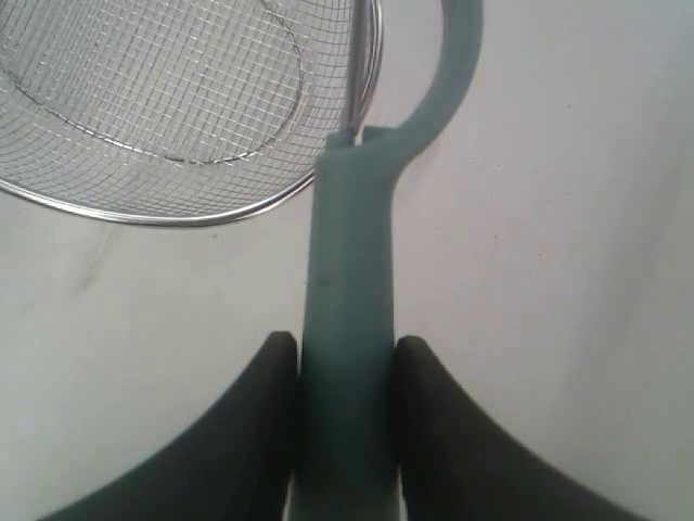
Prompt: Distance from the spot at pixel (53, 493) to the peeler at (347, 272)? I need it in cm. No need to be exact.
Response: 30 cm.

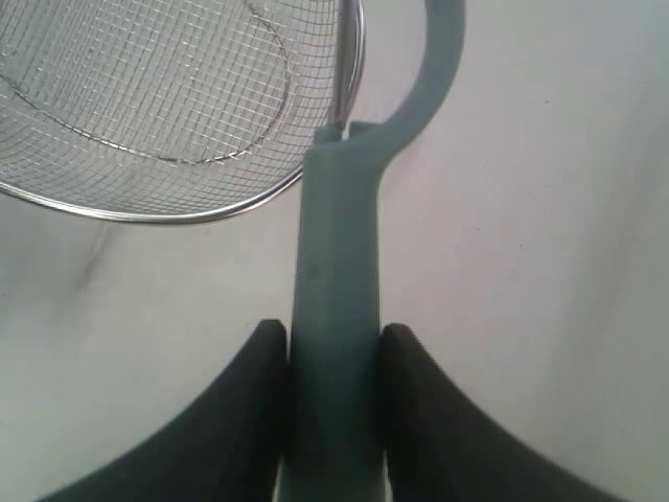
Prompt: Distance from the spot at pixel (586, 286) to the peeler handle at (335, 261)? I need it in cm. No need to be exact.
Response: 25 cm.

